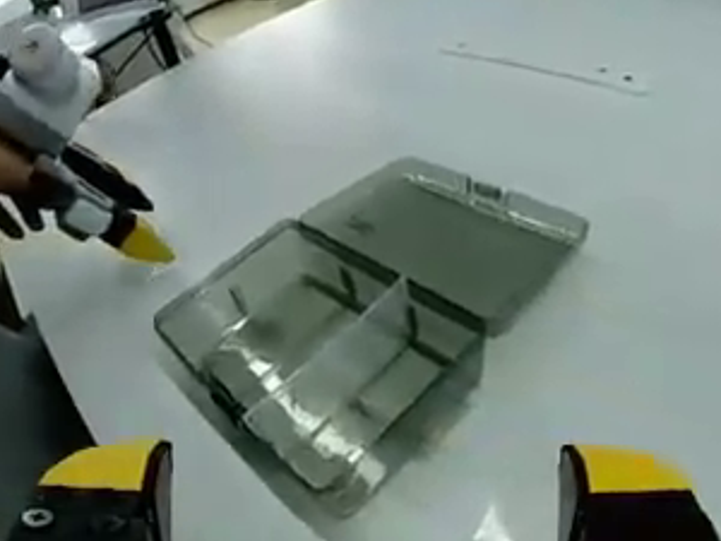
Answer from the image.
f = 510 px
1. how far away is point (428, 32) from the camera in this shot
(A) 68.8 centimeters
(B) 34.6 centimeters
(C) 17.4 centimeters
(A) 68.8 centimeters
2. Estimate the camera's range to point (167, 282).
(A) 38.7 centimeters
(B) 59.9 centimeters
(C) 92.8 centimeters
(A) 38.7 centimeters
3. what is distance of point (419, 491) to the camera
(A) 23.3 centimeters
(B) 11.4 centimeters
(A) 23.3 centimeters
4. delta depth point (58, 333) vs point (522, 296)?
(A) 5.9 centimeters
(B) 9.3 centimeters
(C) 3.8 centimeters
(B) 9.3 centimeters
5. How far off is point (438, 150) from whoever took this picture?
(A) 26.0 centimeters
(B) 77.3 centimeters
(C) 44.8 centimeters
(C) 44.8 centimeters
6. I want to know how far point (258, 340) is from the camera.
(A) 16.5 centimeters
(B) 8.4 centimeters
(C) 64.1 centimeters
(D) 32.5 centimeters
(D) 32.5 centimeters
